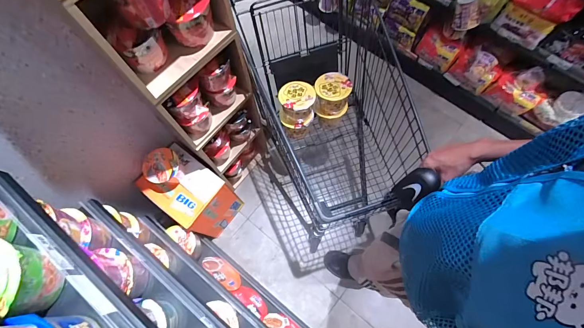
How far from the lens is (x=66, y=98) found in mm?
718

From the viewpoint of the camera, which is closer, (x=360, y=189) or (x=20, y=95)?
(x=20, y=95)

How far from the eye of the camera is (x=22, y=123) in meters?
0.672

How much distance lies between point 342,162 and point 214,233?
29.20 inches

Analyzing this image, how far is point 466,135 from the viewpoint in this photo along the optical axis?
1.570 metres

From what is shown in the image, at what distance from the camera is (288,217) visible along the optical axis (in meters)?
1.463

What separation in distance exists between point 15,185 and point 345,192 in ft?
2.934

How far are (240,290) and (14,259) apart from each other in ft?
2.891

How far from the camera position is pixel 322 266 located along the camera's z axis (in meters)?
1.377

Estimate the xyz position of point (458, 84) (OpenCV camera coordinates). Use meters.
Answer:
(0.873, -0.414, 1.493)

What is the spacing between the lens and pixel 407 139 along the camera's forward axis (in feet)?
2.834

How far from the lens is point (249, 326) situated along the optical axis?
94.2 centimetres

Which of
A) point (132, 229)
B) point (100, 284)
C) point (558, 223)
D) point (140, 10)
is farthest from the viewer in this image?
point (132, 229)

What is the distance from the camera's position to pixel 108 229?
74.4cm

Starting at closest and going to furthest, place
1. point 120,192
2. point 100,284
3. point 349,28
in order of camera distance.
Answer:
1. point 100,284
2. point 120,192
3. point 349,28

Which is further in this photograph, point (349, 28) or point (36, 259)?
point (349, 28)

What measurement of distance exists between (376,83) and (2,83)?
980 mm

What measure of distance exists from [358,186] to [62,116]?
3.038ft

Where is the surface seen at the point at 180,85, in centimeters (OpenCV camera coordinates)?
(-29.0, -20.5, 74.3)

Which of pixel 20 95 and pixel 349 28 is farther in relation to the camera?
pixel 349 28

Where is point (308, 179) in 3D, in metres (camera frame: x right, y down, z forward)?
(0.062, 0.056, 1.050)

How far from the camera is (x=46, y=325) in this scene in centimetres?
37.8

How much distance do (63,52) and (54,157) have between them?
0.999 feet
